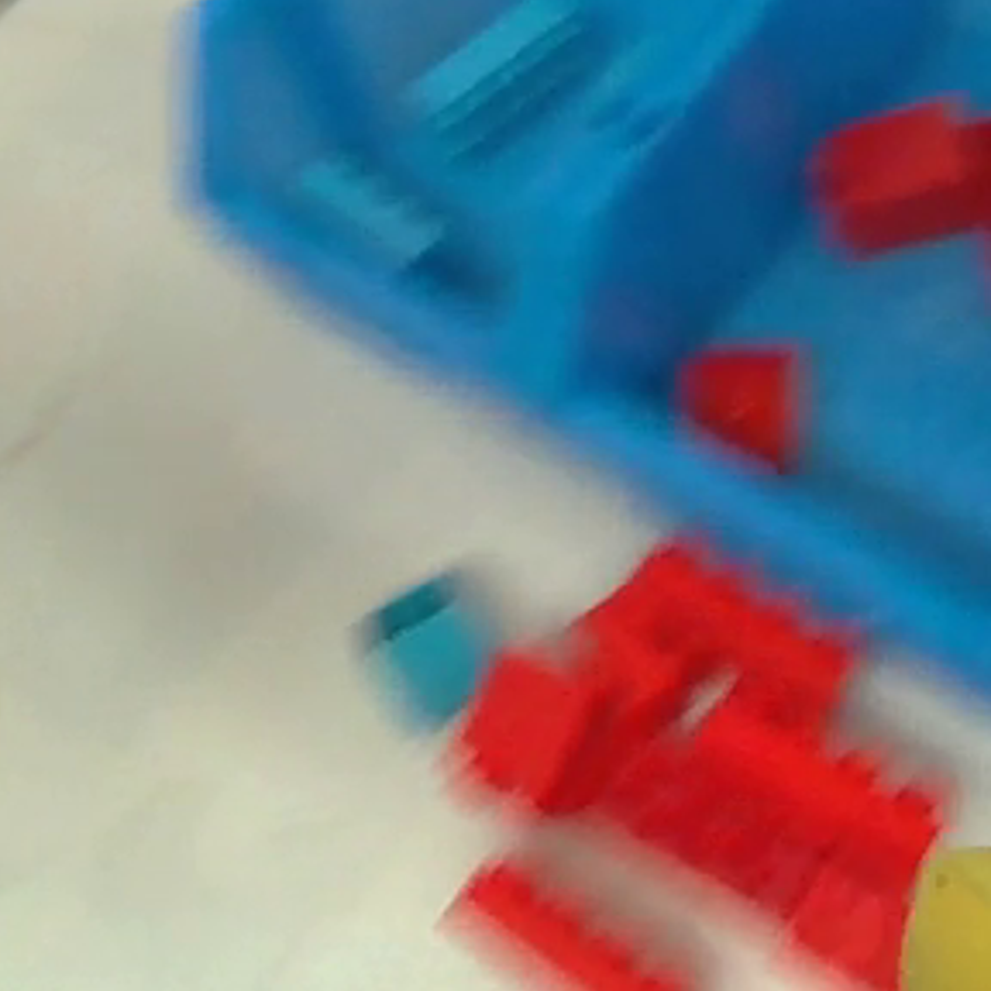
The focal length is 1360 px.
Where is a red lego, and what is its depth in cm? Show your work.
Location: (621, 989)
Opposite edges: (551, 990), (601, 924)
Size in pixels = √((601 - 551)² + (990 - 924)²) = 83 px
True size ≈ 2.1 cm
Depth = focal length · true size / size in pixels = 1360 · 2.1 / 83 = 34.4 cm
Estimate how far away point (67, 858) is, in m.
0.431
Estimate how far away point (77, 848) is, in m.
0.432
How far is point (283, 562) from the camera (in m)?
0.459
